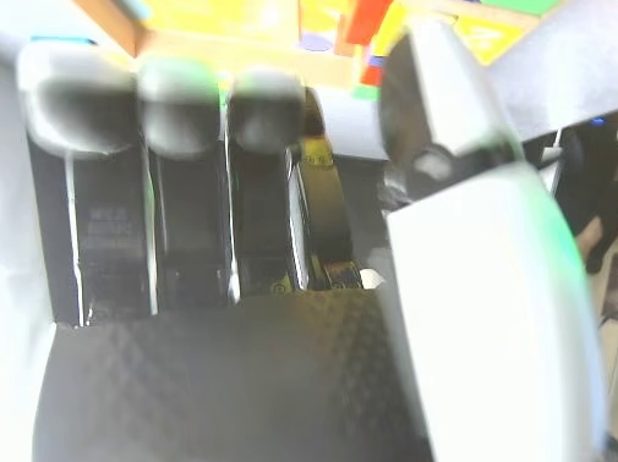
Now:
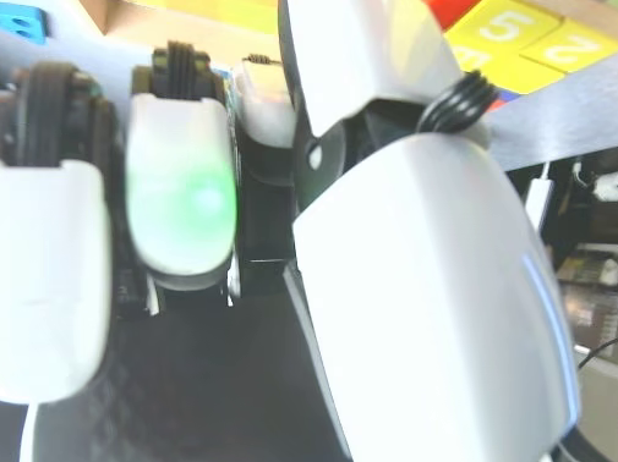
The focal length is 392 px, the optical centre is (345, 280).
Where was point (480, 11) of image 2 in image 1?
[391, 18]
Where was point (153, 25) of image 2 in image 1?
[171, 45]
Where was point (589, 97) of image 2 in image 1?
[561, 66]
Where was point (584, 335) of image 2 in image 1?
out of view
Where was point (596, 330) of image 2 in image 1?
out of view
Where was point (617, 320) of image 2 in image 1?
out of view
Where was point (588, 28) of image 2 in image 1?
[481, 21]
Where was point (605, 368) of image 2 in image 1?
out of view
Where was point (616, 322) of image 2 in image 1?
out of view
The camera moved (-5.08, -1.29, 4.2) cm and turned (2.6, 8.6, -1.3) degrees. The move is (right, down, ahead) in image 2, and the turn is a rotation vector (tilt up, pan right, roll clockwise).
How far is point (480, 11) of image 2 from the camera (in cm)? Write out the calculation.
In image 1: (391, 18)
Lens distortion: too large to triangulate
Estimated depth ≈ 13.4 cm
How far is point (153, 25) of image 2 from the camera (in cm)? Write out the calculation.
In image 1: (171, 45)
Lens distortion: too large to triangulate
Estimated depth ≈ 21.7 cm
